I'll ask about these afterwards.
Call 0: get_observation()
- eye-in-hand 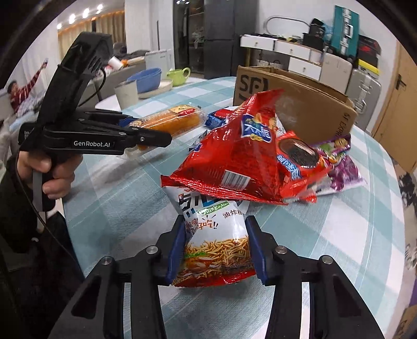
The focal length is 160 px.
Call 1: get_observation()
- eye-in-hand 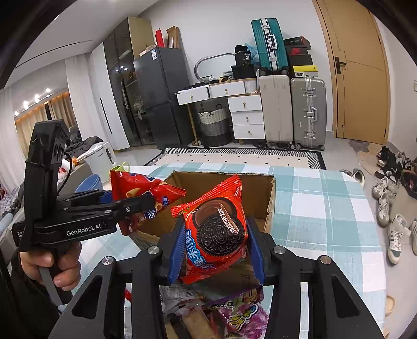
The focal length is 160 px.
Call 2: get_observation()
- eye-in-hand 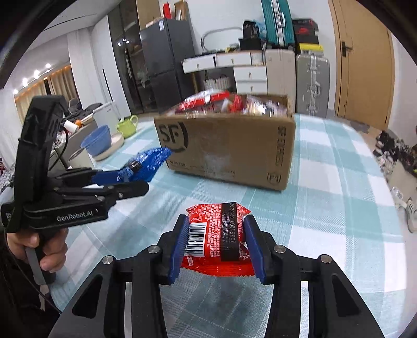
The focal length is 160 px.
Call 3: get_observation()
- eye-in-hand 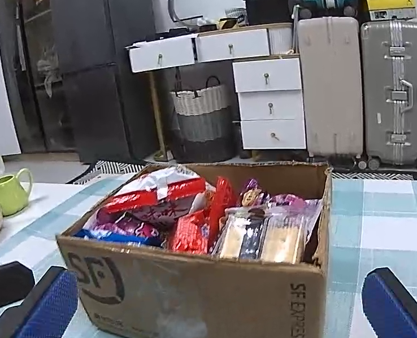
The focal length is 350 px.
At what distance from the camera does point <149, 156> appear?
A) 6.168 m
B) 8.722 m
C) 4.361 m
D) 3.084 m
D

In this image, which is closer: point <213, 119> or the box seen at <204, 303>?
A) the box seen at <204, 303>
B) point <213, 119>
A

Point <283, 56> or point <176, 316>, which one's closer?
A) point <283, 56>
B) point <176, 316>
B

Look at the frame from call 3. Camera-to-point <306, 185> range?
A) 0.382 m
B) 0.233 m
A

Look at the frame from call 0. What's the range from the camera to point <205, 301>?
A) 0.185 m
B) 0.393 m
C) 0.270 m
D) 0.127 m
D

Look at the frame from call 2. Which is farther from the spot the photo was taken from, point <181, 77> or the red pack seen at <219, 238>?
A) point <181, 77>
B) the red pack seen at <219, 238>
A

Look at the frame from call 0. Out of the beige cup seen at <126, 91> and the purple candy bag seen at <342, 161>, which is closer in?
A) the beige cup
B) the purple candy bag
B

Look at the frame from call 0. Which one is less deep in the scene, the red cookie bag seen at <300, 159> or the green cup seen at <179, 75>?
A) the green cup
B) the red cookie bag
B

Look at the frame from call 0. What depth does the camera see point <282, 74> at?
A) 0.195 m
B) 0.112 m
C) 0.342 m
C

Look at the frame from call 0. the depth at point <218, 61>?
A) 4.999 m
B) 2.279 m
B

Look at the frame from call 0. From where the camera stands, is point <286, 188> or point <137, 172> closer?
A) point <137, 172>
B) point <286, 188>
B

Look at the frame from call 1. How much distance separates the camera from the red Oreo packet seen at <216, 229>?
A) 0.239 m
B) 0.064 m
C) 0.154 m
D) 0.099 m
D

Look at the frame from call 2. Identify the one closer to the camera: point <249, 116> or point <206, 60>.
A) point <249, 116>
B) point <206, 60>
A

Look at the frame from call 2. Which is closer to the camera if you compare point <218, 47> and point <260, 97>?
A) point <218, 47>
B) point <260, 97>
B

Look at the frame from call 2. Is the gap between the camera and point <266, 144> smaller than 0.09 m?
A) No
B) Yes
A

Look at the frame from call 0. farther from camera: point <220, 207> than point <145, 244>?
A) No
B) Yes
A

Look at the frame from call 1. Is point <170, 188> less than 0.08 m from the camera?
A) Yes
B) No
B

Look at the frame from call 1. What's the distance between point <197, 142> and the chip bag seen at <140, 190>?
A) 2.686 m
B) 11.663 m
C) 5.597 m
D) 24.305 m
A

